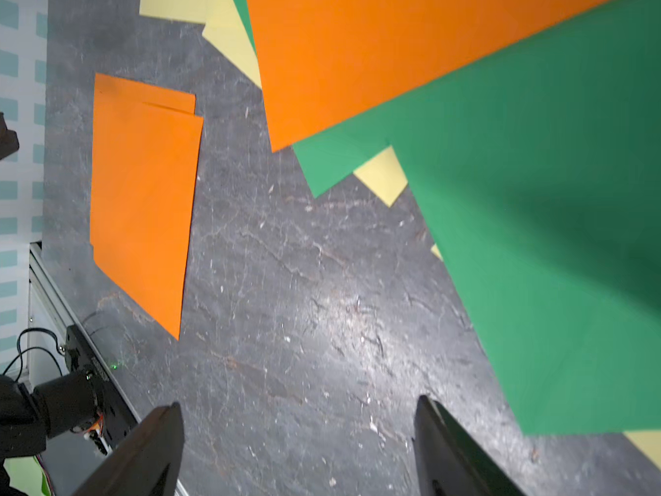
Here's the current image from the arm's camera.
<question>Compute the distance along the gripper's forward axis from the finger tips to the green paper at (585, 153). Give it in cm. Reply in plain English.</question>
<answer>The green paper at (585, 153) lies ahead of the gripper tips, along the gripper axis, by 6 cm.</answer>
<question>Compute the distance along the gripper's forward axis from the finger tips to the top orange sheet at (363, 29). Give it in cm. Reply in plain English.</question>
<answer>The top orange sheet at (363, 29) lies ahead of the gripper tips, along the gripper axis, by 14 cm.</answer>
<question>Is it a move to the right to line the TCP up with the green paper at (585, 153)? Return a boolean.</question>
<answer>true</answer>
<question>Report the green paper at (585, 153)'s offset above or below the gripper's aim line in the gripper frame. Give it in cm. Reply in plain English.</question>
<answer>The up/down offset of the green paper at (585, 153) from the tool axis, in the gripper's own frame, is 6 cm up.</answer>
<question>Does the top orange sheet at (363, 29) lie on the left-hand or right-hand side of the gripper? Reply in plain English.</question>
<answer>Horizontally, the top orange sheet at (363, 29) is offset from the gripper to the right.</answer>
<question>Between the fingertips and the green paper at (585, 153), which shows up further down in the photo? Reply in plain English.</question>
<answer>In the photo, the fingertips appear further down.</answer>
